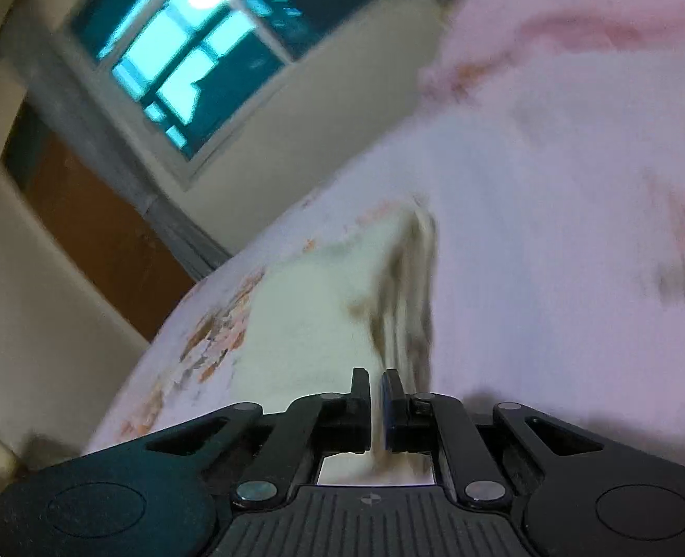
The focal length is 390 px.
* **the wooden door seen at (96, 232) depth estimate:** 84 in.
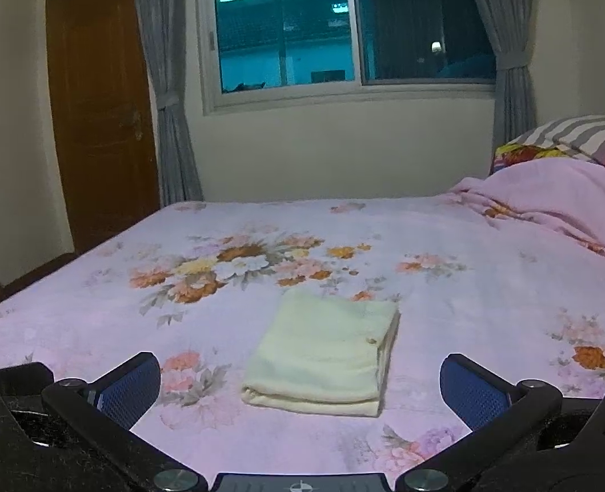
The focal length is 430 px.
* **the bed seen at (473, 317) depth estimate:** 26 in.
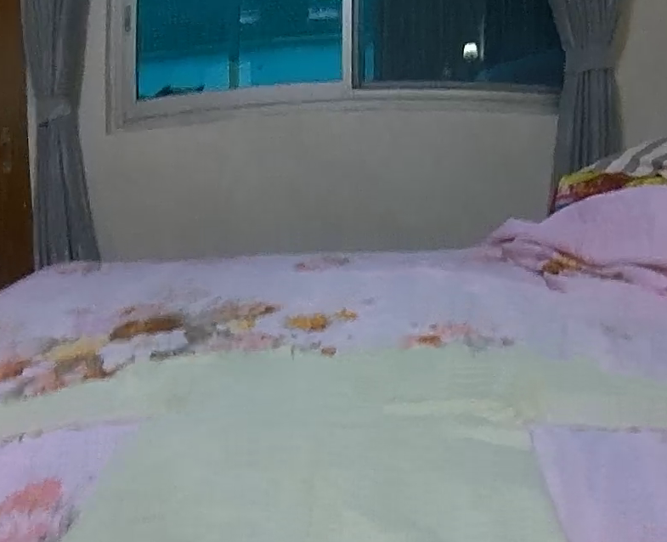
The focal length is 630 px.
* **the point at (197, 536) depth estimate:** 16 in.
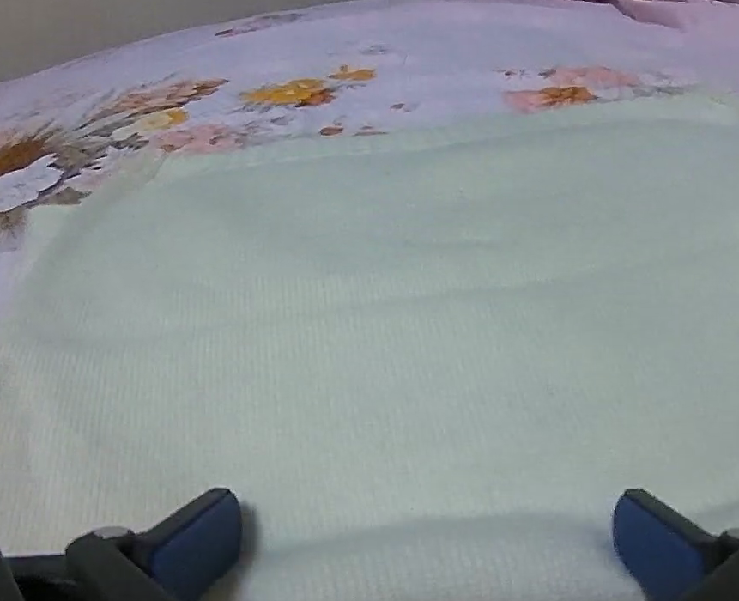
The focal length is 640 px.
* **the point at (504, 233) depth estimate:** 9 in.
